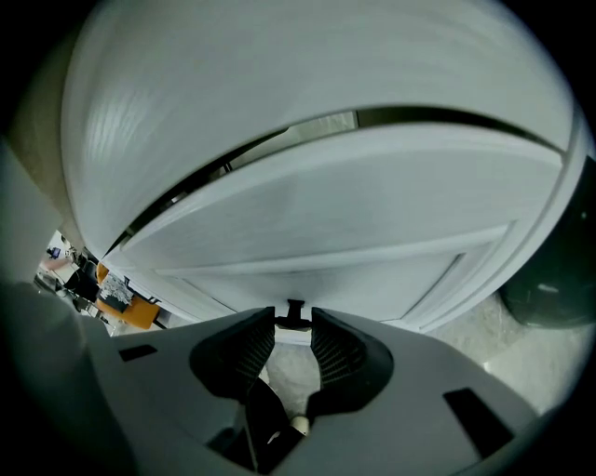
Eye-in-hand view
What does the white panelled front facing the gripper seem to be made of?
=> white-painted wood or a wood-look material
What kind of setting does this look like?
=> indoors, in front of white cabinetry
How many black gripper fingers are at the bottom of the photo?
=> two
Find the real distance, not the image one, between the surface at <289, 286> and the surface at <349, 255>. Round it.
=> 5 centimeters.
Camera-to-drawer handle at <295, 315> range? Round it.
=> 11 centimeters.
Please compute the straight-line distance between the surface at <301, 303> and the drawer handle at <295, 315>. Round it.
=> 1 centimeter.
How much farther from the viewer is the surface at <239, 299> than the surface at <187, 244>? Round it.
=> 4 centimeters.
